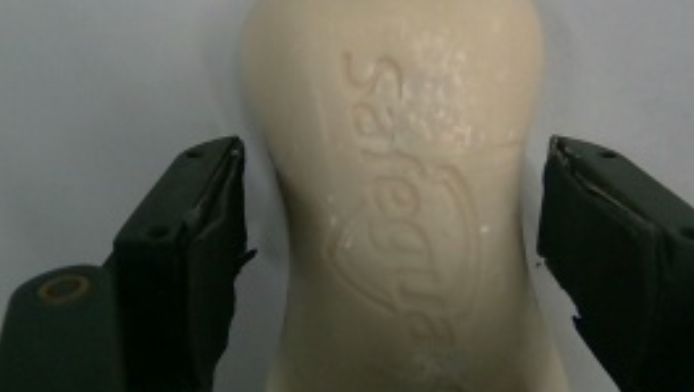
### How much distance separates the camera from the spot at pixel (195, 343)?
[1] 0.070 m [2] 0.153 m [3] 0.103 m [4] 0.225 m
[1] 0.070 m

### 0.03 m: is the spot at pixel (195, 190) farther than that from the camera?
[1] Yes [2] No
[1] Yes

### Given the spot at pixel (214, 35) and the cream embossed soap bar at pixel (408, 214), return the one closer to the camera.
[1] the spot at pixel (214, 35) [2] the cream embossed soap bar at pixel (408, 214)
[2] the cream embossed soap bar at pixel (408, 214)

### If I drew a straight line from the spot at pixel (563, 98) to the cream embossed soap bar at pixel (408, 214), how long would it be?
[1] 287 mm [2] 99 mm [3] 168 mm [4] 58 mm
[4] 58 mm

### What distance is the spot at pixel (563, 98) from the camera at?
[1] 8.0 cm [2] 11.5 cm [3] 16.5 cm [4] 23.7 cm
[2] 11.5 cm

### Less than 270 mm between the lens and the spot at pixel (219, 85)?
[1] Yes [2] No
[1] Yes

